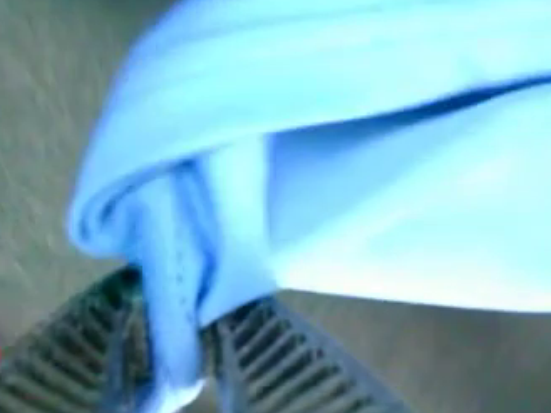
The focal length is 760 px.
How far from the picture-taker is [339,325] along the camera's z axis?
0.796ft

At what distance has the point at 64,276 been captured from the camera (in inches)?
9.42

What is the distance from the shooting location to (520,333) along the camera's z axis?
0.243m

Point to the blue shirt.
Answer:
(481,84)

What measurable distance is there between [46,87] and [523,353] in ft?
0.550

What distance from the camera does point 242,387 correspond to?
9.8 cm

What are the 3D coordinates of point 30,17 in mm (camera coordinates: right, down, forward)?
(-67, -52, 206)

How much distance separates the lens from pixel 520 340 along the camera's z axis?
0.245m

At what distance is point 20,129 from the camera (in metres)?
0.220

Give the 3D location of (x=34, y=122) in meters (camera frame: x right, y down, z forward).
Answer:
(-0.071, -0.024, 0.220)

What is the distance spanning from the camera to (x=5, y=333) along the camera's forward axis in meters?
0.247

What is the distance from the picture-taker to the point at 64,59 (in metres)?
0.211
